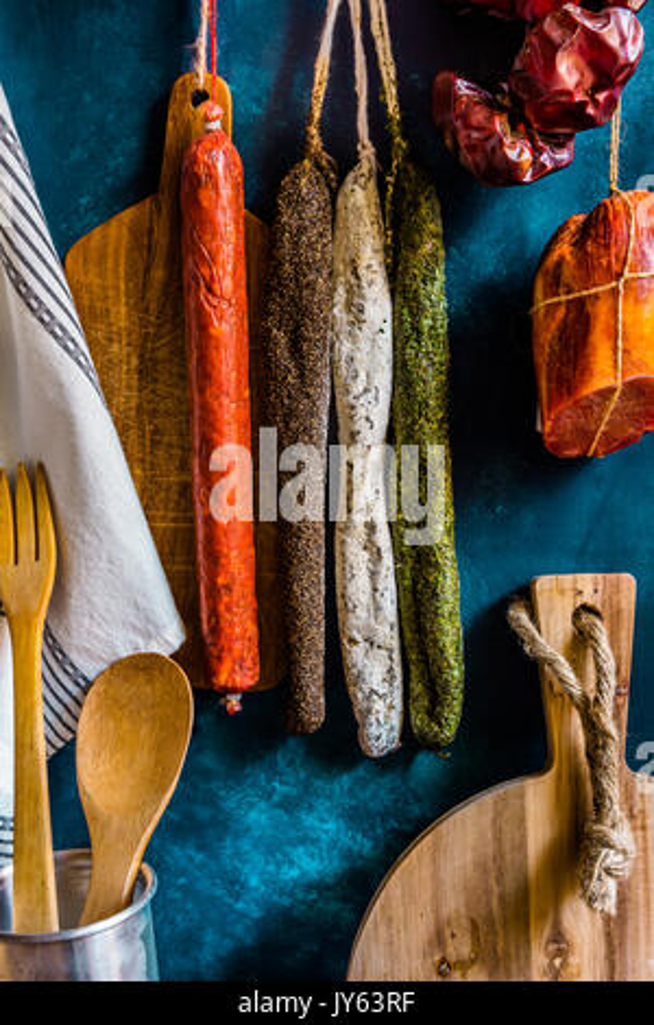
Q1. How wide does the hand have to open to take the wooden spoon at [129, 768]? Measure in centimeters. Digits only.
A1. 5

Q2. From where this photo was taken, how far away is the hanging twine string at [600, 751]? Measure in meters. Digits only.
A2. 0.65

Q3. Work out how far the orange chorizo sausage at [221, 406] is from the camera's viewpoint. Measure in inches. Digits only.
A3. 25

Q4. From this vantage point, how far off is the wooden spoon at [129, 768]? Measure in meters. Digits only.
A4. 0.62

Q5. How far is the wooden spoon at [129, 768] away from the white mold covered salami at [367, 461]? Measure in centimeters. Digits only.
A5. 21

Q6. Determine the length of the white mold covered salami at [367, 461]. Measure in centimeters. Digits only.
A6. 33

